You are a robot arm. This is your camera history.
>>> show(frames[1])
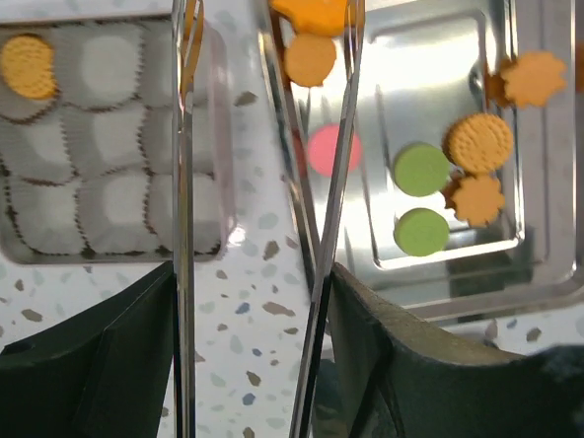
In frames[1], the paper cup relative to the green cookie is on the left.
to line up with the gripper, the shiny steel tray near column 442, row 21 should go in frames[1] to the left.
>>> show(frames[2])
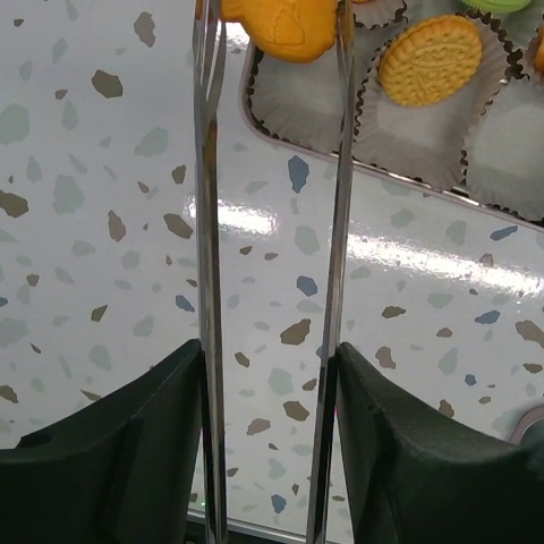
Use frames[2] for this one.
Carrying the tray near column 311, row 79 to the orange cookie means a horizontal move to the right in the frame.
